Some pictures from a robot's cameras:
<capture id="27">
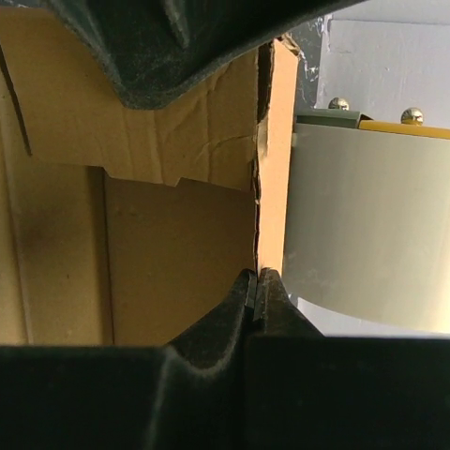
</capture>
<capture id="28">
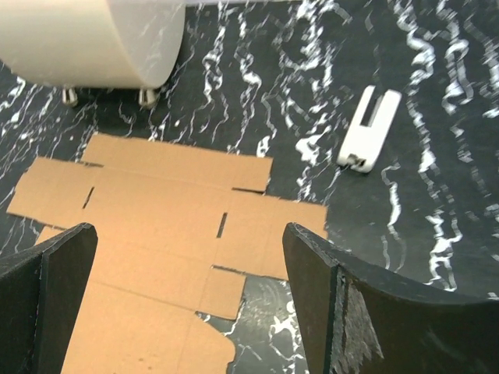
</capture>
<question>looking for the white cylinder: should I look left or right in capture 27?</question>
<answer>right</answer>
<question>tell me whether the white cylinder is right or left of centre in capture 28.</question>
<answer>left</answer>
